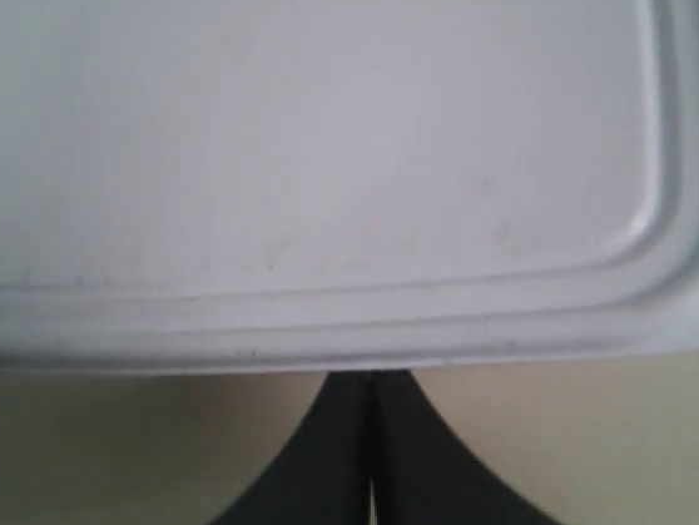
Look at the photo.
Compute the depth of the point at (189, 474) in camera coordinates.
~7.6 inches
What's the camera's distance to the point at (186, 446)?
~7.8 inches
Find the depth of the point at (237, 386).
~7.7 inches
